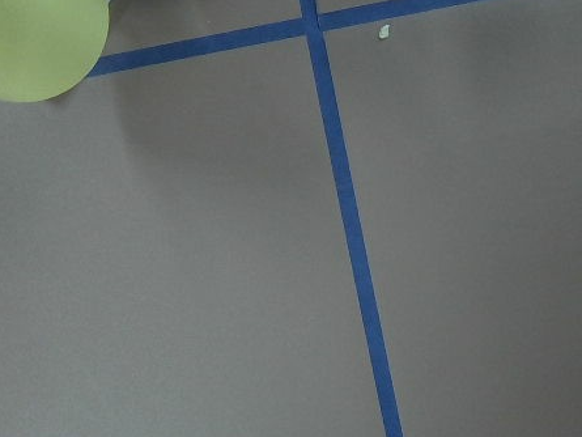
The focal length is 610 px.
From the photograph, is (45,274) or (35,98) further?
(45,274)

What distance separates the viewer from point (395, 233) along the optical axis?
1.134 feet

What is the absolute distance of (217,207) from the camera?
348 mm

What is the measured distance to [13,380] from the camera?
1.173 feet

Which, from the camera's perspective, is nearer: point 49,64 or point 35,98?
point 49,64

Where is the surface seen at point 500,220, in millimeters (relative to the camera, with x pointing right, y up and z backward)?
(120, -1, -343)

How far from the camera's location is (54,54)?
24.4 cm

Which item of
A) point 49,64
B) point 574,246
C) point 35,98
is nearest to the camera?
point 49,64

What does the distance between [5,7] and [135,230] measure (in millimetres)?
164

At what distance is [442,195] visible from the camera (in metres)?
0.34

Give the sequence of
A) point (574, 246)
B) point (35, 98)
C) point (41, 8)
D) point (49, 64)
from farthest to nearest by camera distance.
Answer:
point (574, 246)
point (35, 98)
point (49, 64)
point (41, 8)

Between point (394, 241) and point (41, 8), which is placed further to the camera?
point (394, 241)

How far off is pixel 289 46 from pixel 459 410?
0.759 feet

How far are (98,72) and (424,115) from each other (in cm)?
18.4

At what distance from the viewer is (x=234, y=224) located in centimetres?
34.8

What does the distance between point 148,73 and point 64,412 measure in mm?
199

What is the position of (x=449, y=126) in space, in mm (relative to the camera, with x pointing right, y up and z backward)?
(90, 52, -341)

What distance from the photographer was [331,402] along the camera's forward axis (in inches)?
13.88

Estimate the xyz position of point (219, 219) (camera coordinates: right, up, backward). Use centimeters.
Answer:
(-4.1, 0.0, -34.9)

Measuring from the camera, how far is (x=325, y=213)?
13.64 inches

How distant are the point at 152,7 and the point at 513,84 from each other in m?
0.21

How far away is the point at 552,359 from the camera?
1.138 ft

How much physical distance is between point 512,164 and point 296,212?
12.7cm
